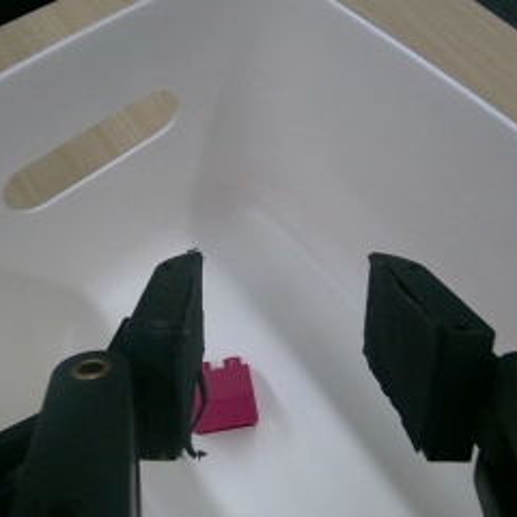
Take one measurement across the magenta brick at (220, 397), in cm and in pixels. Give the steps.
True span ≈ 3.2 cm
Edge pixels: (216, 366), (226, 430)
Span in the image = √((226 - 216)² + (430 - 366)²) = 65 px
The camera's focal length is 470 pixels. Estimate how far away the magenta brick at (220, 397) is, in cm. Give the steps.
Depth = focal length · true span / span in the image = 470 · 3.2 / 65 = 23.1 cm
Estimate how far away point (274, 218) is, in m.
0.282
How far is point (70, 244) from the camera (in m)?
0.227
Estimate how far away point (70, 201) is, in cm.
20.8
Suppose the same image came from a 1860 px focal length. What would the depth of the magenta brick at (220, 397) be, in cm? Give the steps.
Depth = focal length · true span / span in the image = 1860 · 3.2 / 65 = 91.6 cm
